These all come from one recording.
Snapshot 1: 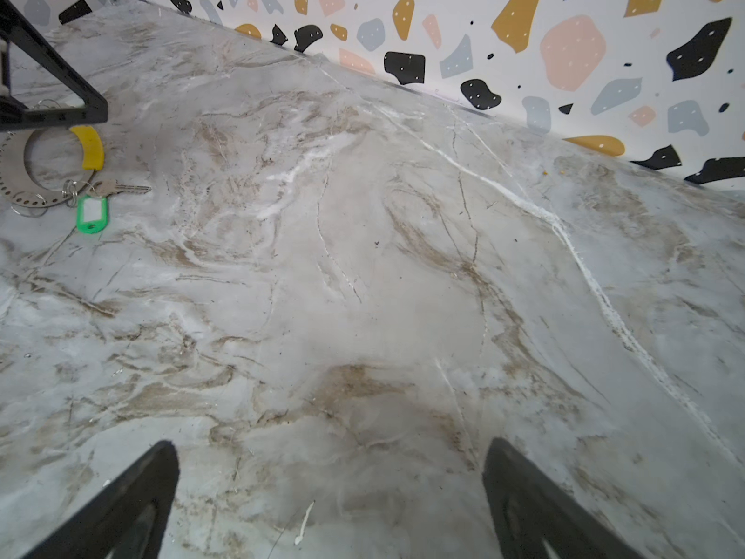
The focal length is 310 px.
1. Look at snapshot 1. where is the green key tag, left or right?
Left
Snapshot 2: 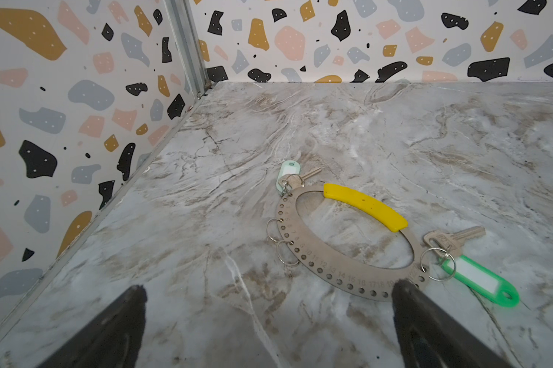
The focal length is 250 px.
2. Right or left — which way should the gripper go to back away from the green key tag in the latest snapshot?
Left
